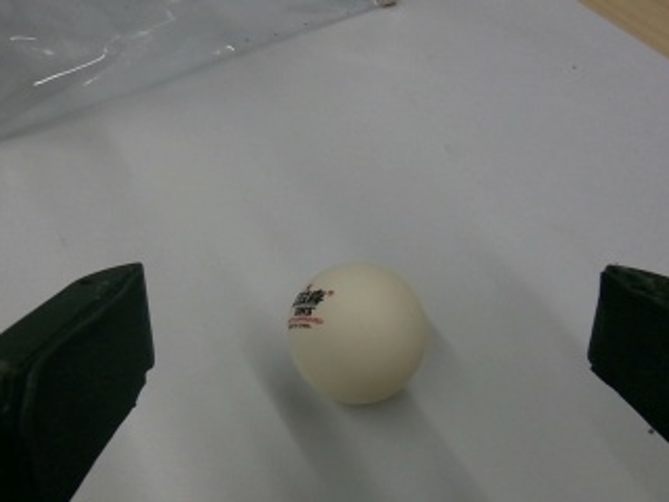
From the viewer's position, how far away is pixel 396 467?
0.424 feet

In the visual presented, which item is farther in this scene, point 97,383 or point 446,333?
point 446,333

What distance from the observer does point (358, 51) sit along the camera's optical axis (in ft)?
0.753

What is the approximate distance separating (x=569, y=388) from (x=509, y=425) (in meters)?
0.024

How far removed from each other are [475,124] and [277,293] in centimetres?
12.0

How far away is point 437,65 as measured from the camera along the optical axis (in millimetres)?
226

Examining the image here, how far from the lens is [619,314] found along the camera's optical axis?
83 millimetres

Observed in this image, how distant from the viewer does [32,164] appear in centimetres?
18.3

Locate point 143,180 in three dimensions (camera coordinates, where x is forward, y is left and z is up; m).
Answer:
(0.181, 0.076, 0.028)

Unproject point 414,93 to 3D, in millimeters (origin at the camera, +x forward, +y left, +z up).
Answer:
(214, -38, 74)

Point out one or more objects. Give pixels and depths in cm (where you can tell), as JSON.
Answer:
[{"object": "clear bag", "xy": [101, 42]}, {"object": "white table", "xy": [519, 157], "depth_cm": 19.5}, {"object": "ball", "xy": [356, 333], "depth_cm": 11.3}]

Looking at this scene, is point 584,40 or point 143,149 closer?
point 143,149

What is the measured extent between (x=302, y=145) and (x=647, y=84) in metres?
0.175

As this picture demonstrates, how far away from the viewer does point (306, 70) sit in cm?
22.0

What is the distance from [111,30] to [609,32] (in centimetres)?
26.5

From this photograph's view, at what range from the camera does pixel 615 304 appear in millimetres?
83

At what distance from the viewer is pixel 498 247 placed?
170 mm

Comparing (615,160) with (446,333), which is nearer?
(446,333)
